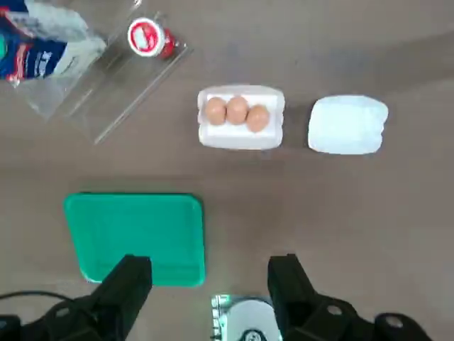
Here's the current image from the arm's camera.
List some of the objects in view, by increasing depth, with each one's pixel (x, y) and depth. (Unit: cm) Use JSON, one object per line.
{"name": "blue white plastic package", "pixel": [37, 40], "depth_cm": 32.8}
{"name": "white container lid", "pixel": [146, 38], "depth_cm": 43.2}
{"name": "brown egg", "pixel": [237, 108], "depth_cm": 53.9}
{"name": "brown egg", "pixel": [215, 109], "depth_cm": 54.0}
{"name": "brown egg", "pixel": [258, 116], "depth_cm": 54.3}
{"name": "white food container", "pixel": [227, 136], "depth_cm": 56.8}
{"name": "clear plastic tray", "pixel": [97, 100], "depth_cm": 58.0}
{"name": "green plastic tray", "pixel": [167, 229], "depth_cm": 67.8}

